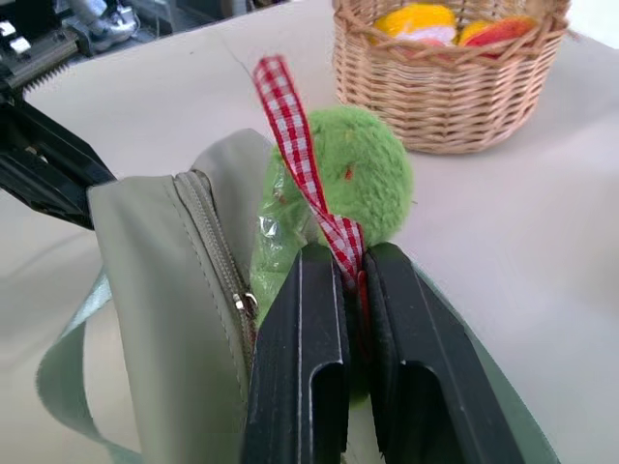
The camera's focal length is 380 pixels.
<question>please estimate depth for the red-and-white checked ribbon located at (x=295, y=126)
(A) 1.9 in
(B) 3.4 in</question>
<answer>B</answer>
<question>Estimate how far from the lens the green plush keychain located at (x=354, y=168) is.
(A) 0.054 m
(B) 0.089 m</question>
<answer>B</answer>
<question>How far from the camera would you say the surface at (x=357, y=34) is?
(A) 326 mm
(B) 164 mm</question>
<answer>A</answer>
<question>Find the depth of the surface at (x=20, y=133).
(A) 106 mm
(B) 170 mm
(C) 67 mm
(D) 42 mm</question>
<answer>B</answer>
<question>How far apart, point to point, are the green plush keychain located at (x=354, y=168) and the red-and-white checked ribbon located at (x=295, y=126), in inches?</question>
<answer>0.7 in.</answer>
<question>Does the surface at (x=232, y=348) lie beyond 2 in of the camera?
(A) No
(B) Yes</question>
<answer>B</answer>
